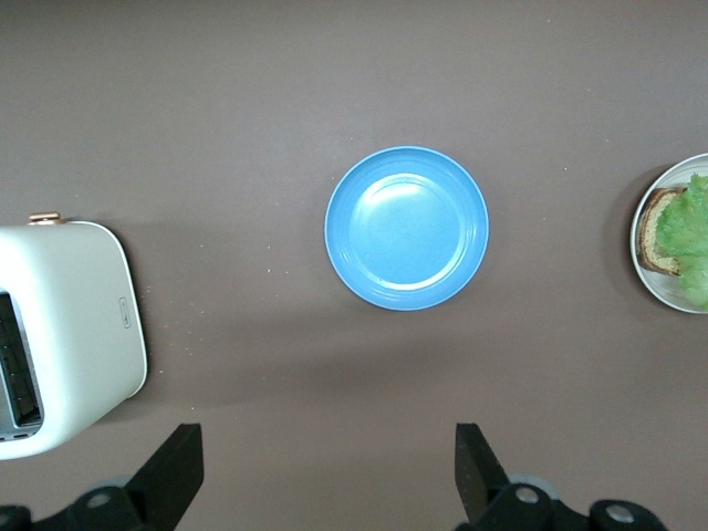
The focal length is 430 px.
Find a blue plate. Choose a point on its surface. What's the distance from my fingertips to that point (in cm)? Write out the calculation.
Where the fingertips would meet: pixel (330, 432), depth ≈ 16.4 cm
Blue plate: pixel (406, 221), depth ≈ 53.4 cm
Forward = object depth − fingertip depth = 53.4 − 16.4 = 37.0 cm
Right of the fingertips ≈ 7.1 cm
Down from the fingertips ≈ -12.2 cm
Total distance = √(forward² + right² + down²) = √(37.0² + 7.1² + (-12.2)²) = 39.6 cm
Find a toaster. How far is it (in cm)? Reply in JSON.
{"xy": [72, 343], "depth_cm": 41.5}
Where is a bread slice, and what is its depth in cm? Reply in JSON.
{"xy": [653, 259], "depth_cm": 52.9}
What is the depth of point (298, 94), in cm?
52.1
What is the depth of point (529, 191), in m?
0.537
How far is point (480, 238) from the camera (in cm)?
52.5
